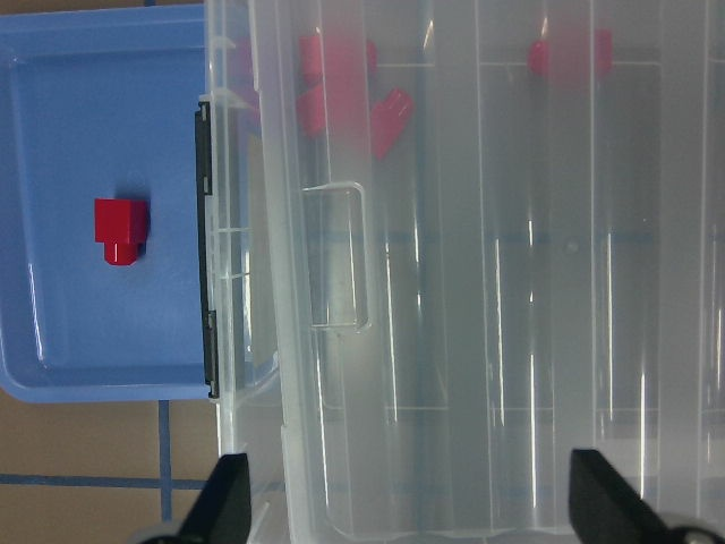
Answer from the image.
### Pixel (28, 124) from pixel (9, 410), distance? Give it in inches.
Just about 10.6 inches.

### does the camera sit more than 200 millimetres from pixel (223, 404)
Yes

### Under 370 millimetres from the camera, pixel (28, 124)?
No

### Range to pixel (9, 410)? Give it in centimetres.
Its depth is about 49.9 centimetres.

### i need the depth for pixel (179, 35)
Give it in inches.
About 17.4 inches from the camera.

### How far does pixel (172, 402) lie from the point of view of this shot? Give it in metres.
Around 0.492 metres.

